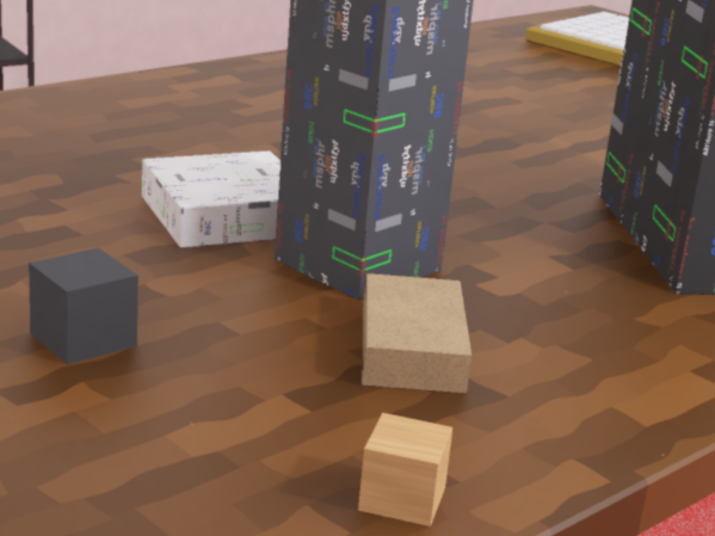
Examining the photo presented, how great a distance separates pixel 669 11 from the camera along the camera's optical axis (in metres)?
0.778

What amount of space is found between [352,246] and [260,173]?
5.02 inches

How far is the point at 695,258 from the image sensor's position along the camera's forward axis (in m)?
0.747

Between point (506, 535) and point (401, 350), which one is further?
point (401, 350)

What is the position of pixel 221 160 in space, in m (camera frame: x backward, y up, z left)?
(-0.824, 0.067, 0.085)

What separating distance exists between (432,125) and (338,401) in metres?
0.175

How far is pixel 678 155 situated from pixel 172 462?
362mm

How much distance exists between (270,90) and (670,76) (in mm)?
389

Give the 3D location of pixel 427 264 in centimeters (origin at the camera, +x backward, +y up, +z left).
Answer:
(-74.6, 0.2, -4.0)

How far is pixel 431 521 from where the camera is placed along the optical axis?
1.717ft

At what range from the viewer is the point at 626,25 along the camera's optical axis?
4.300 feet

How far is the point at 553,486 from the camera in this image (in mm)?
559

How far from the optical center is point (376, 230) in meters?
0.701

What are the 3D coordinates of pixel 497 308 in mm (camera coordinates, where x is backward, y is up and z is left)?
(-717, -22, -76)

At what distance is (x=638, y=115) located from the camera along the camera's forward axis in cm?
82.5

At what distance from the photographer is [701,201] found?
733 millimetres

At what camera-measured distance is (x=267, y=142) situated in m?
0.944

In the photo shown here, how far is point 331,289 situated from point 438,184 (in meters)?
0.083

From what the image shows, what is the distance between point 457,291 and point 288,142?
0.127m
